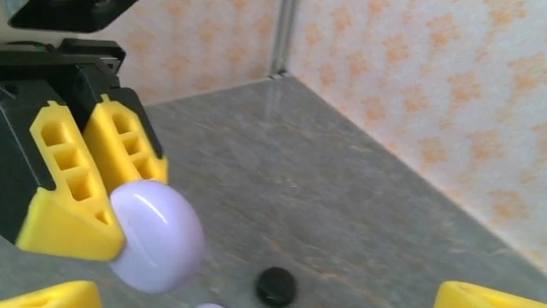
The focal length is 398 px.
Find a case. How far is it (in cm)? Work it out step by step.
Location: (155, 234)
Edges: (156, 182), (158, 291)
Size in the image = sqrt((158 - 156)^2 + (291 - 182)^2) = 109 px
Physical size: about 4.5 cm
Distance = focal length * physical size / size in the image = 398 * 4.5 / 109 = 16.4 cm
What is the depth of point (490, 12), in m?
0.552
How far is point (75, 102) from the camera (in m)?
0.182
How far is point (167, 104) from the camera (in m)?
0.758
